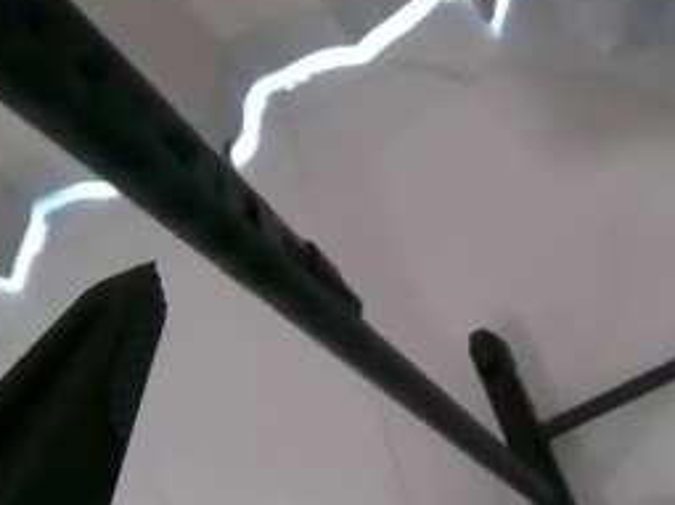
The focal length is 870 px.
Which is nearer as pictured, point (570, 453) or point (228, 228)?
point (228, 228)

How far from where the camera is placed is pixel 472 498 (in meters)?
0.876

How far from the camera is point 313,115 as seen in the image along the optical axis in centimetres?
124.0

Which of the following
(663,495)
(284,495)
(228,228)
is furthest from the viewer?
(284,495)

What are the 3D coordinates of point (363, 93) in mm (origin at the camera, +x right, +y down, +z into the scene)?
(40, -217, 1216)

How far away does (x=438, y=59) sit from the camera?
1.185 metres

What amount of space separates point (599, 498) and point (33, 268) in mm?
917

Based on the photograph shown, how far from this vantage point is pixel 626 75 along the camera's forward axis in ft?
3.391

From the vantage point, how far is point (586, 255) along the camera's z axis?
946mm

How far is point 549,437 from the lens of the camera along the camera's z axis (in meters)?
0.861

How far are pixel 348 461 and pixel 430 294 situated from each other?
215mm

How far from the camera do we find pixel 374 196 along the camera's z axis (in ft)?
3.684

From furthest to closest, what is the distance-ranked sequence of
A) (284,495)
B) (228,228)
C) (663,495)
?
(284,495) > (663,495) > (228,228)

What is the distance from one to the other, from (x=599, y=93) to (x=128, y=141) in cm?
82.1

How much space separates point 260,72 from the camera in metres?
1.287

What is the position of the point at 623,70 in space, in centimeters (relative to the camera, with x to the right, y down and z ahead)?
(34.5, -21.9, 103.2)

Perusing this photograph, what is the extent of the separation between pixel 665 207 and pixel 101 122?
2.456 feet

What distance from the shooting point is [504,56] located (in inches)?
44.77

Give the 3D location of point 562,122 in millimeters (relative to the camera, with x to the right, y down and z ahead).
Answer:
(274, -157, 1045)

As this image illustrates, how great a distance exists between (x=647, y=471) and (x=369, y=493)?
29.8cm

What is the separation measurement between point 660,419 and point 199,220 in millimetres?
613

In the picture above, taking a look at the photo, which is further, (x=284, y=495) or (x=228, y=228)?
(x=284, y=495)
